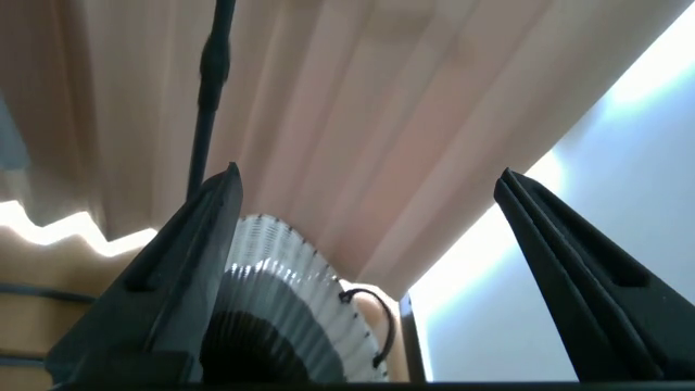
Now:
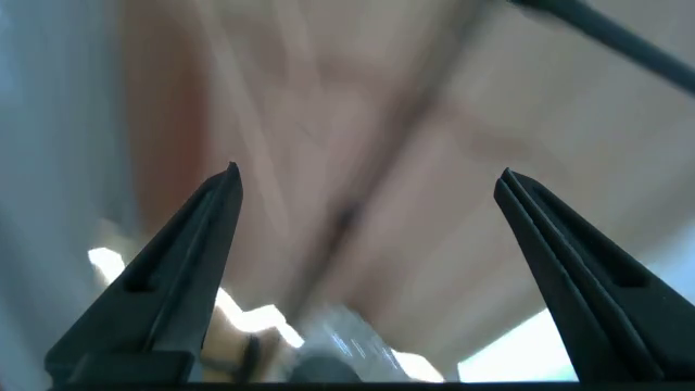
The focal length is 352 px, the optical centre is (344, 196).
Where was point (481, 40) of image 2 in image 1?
out of view
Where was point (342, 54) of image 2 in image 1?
out of view
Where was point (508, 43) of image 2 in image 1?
out of view
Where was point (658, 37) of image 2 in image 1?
out of view
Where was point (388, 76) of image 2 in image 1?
out of view
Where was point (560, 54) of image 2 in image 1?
out of view
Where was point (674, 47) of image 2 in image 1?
out of view
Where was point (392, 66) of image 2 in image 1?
out of view
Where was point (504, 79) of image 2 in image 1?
out of view
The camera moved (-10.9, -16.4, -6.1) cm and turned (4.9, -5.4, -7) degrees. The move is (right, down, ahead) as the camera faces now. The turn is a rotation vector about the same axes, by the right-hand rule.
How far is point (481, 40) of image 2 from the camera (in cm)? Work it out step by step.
In image 1: out of view, so can't triangulate
Depth by eye ≈ 54.0 cm
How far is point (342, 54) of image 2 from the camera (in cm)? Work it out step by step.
In image 1: out of view, so can't triangulate
Depth by eye ≈ 56.3 cm
